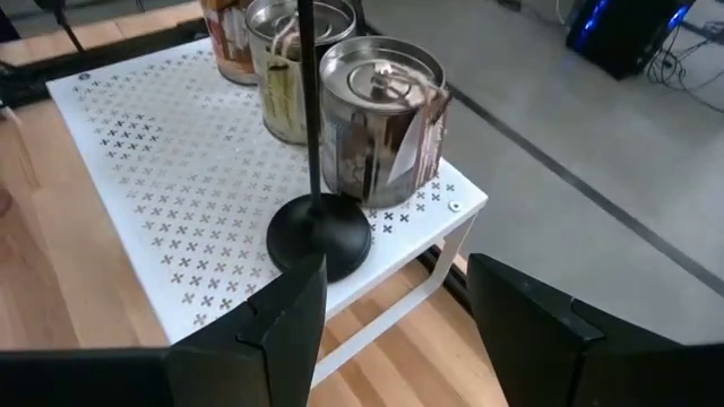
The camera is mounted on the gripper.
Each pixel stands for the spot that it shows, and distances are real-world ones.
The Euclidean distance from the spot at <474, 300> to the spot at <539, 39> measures 3.0 metres.
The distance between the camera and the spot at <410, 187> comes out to 0.2 metres.
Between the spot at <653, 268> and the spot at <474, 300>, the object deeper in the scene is the spot at <653, 268>.
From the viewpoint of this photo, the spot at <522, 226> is 1.5 metres away.
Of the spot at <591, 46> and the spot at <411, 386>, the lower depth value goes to the spot at <411, 386>.
